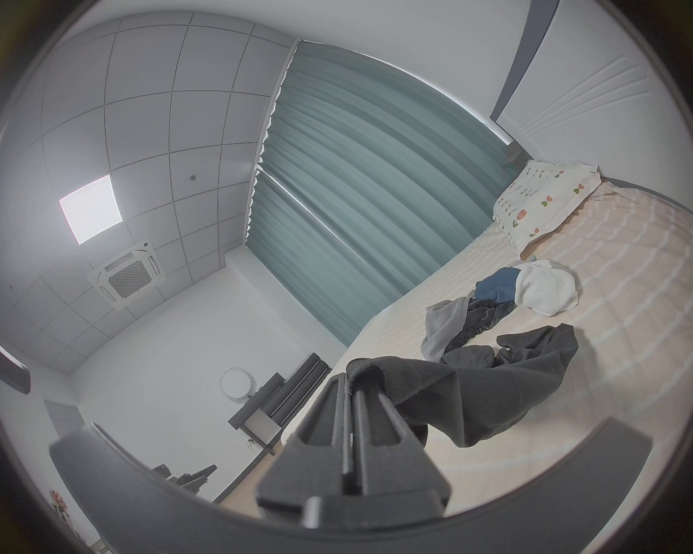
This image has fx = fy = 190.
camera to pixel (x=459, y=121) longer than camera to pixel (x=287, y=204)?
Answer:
no
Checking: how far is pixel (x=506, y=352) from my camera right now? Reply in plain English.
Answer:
In this image, the depth of pixel (x=506, y=352) is roughly 311 millimeters.
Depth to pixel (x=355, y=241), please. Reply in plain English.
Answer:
From the lens, pixel (x=355, y=241) is about 2026 millimeters away.
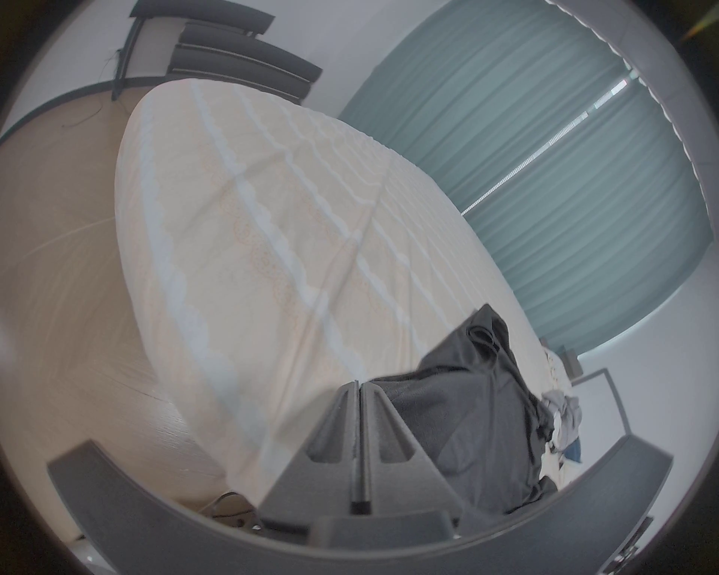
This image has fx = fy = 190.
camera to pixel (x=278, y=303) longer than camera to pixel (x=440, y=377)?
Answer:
no
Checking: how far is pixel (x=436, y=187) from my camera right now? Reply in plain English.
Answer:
In this image, the depth of pixel (x=436, y=187) is roughly 1006 millimeters.
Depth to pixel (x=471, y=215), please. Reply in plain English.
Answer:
From the lens, pixel (x=471, y=215) is about 1365 millimeters away.
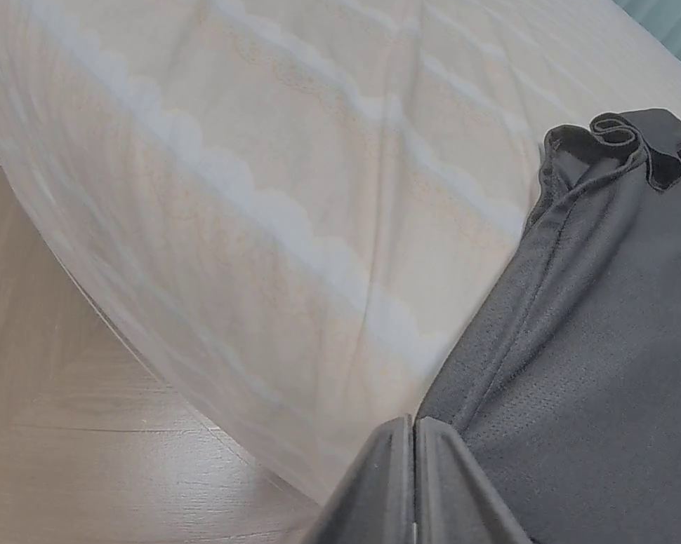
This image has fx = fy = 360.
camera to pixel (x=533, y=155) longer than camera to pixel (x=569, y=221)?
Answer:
yes
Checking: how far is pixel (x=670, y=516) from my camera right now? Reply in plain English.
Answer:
In this image, the depth of pixel (x=670, y=516) is roughly 102 millimeters.
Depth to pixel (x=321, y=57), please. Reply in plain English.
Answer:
From the lens, pixel (x=321, y=57) is about 165 millimeters away.
